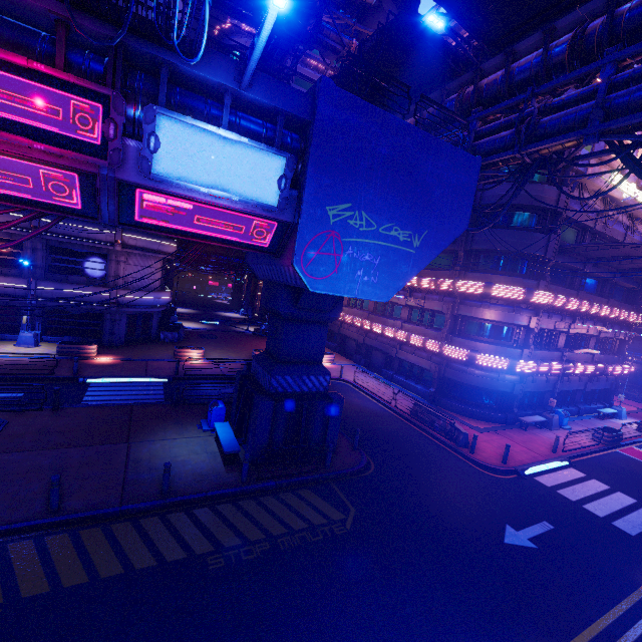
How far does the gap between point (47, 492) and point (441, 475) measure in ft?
49.2

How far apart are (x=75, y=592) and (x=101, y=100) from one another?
436 inches

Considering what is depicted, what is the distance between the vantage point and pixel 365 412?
21016 millimetres

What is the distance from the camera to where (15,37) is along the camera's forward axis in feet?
21.9

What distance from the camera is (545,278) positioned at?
21406 millimetres

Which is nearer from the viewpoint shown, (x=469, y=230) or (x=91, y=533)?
(x=91, y=533)

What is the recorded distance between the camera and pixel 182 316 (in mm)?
44594

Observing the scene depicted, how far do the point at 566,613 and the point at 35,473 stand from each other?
1657 centimetres

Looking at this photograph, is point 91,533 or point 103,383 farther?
point 103,383

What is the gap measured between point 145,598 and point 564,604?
11244 mm

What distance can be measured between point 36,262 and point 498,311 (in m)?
32.6

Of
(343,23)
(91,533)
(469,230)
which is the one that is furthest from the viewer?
(343,23)

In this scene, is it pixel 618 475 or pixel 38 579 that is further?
pixel 618 475

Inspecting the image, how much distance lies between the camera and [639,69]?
10.5 meters

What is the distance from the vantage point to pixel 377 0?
1597 inches

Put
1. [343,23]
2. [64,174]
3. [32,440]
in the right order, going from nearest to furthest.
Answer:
[64,174] < [32,440] < [343,23]

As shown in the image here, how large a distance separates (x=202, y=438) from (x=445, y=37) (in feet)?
90.5

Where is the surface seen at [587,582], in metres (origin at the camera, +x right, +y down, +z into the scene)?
(8.34, 8.18, 10.05)

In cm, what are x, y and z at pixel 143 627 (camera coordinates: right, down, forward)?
(-381, 660, 691)

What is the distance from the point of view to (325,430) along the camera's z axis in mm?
14625

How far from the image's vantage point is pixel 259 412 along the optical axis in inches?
503

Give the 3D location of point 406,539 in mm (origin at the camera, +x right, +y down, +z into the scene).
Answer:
(2841, 7227, 10633)

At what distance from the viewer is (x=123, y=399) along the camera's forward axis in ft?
57.0
